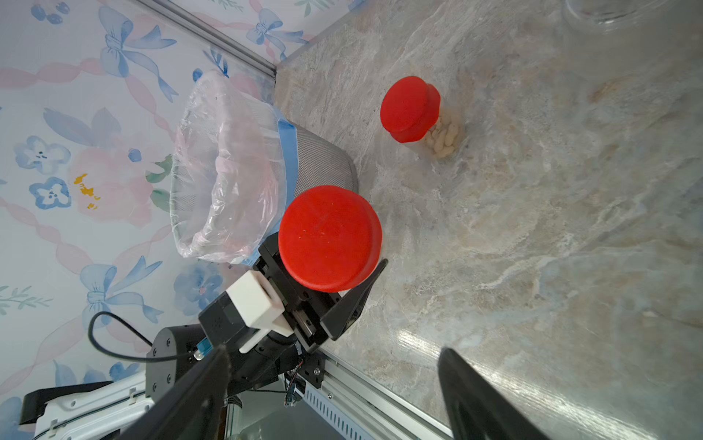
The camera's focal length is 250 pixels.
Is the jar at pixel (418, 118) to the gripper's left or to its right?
Right.
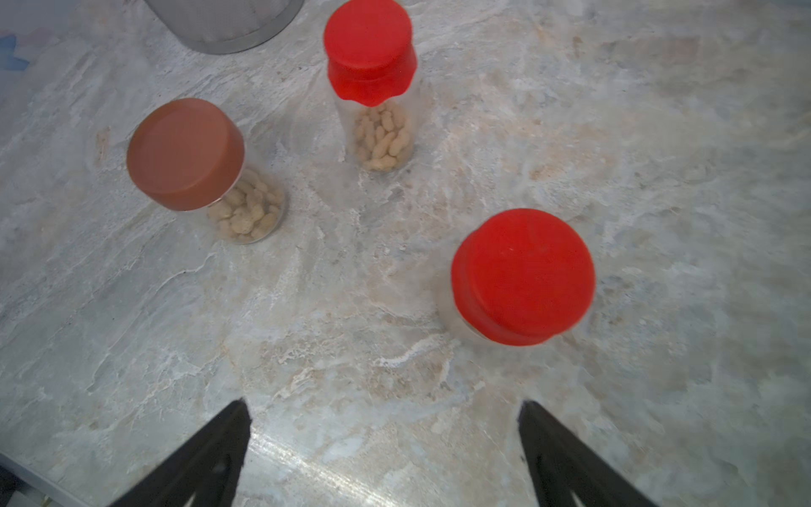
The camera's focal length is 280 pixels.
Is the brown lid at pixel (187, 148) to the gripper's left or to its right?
Left.
